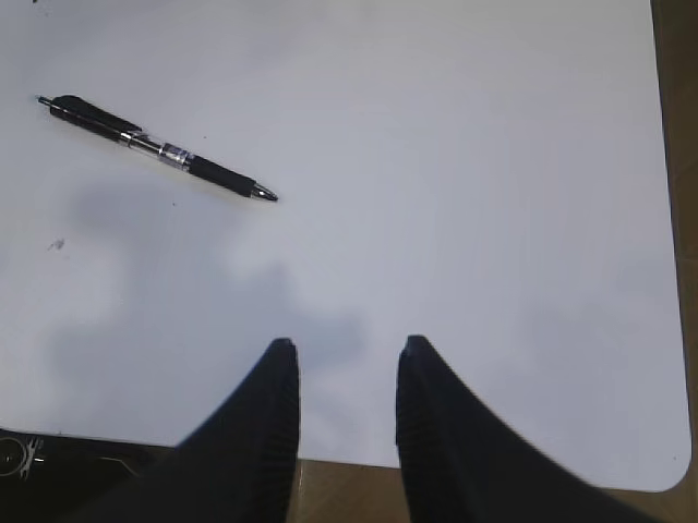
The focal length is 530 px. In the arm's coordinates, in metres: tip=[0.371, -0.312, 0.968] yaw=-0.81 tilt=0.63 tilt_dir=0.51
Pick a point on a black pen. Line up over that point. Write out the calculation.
Black pen: pixel (69, 108)
Spot straight below the gripper: (279, 345)
Error right in the picture ≈ -0.120 m
Error up in the picture ≈ 0.135 m
Picture right, in the arm's axes = (cos(yaw), sin(yaw)) = (cos(-0.81), sin(-0.81)) = (0.689, -0.724)
Picture up, in the arm's axes = (-sin(yaw), cos(yaw)) = (0.724, 0.689)
Move = error right × picture right + error up × picture up = -0.120 × (0.689, -0.724) + 0.135 × (0.724, 0.689) = (0.015, 0.180) m
New position = tip + move = (0.371, -0.312) + (0.015, 0.180) = (0.386, -0.132) m
Length of the move = √(0.015² + 0.180²) = 0.181 m
Already lined up (within 0.02 m)? 0.181 ≥ 0.02, so no
